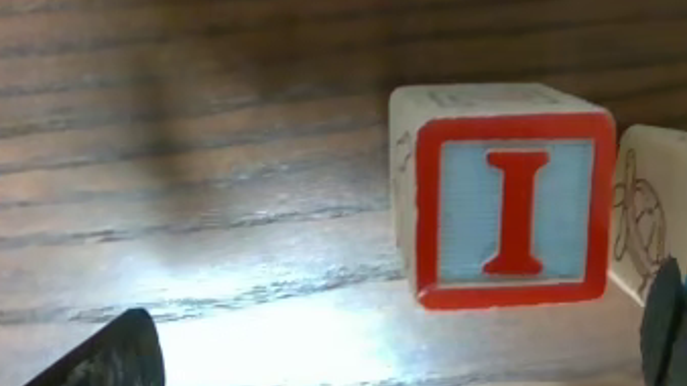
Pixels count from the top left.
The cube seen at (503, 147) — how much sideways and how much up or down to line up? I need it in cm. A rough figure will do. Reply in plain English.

Correction is 2 centimetres to the right and 3 centimetres up.

